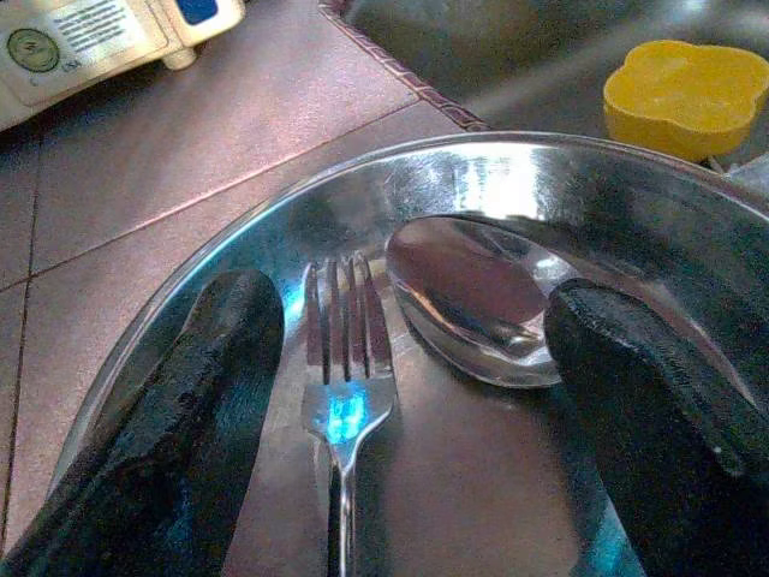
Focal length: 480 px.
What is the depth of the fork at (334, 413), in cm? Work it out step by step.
True span ≈ 2.1 cm
Edges: (301, 413), (388, 415)
Span in pixels = √((388 - 301)² + (415 - 413)²) = 87 px
Depth = focal length × true span / span in pixels = 480 × 2.1 / 87 = 11.6 cm
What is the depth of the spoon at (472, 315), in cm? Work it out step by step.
True span ≈ 4.1 cm
Edges: (461, 369), (491, 224)
Span in pixels = √((491 - 461)² + (369 - 224)²) = 148 px
Depth = focal length × true span / span in pixels = 480 × 4.1 / 148 = 13.3 cm
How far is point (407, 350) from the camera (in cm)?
13.4
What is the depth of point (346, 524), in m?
0.106
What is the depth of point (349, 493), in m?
0.108
